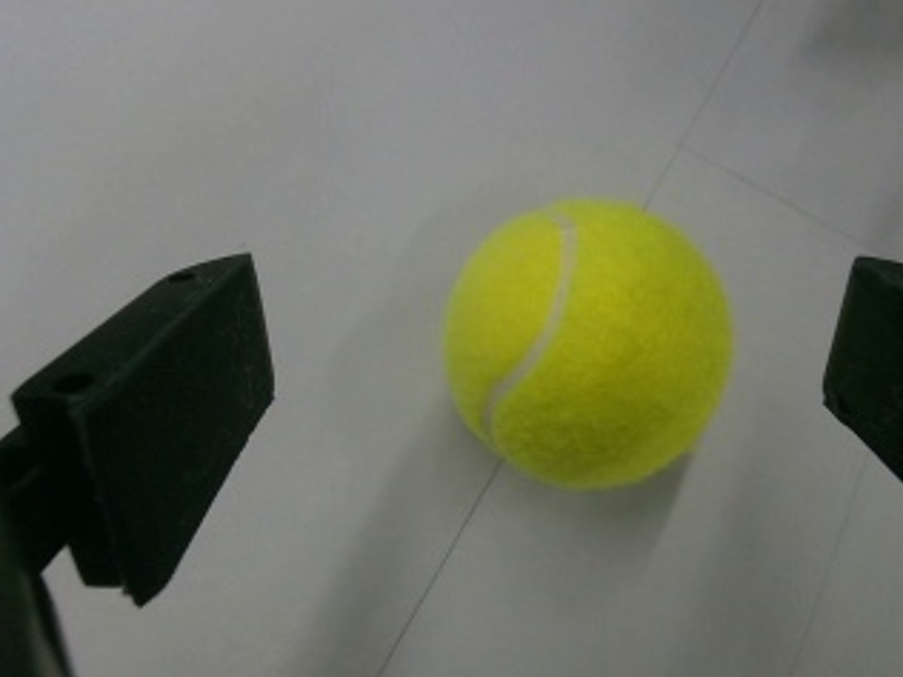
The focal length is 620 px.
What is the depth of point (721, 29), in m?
0.231
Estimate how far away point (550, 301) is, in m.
0.119
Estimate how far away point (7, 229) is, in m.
0.180
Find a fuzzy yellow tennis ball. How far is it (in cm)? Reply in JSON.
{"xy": [587, 321], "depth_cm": 11.7}
